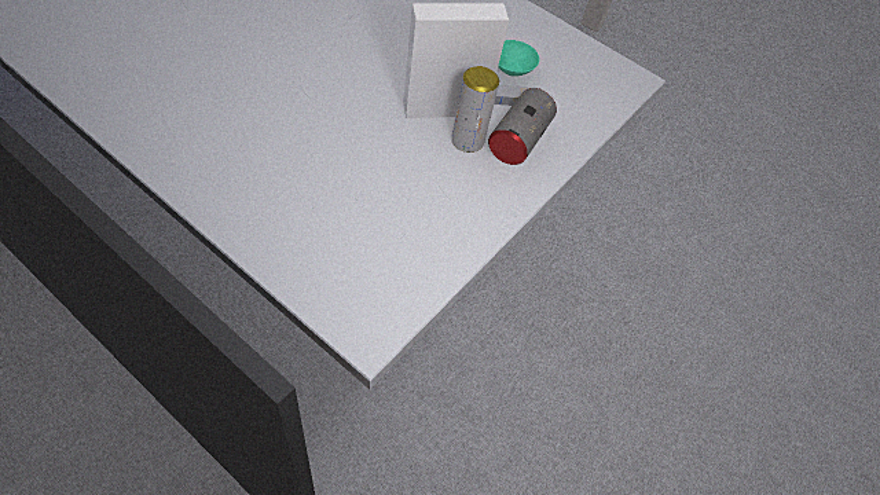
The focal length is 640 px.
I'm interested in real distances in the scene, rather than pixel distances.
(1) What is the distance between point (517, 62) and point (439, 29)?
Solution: 0.277 m
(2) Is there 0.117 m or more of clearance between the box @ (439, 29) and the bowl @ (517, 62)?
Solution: no
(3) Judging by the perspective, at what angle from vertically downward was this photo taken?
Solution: 35°
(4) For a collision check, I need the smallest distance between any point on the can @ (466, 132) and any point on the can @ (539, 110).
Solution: 0.007 m
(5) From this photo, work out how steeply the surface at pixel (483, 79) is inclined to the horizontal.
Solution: 0°
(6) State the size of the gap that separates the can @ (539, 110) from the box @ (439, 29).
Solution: 0.036 m
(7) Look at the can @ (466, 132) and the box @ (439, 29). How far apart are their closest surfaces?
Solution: 0.029 m
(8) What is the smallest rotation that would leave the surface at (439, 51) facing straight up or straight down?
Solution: 90°
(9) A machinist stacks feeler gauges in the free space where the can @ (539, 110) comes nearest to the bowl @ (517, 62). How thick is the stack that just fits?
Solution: 0.060 m
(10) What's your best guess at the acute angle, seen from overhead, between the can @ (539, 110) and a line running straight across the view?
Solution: 60°
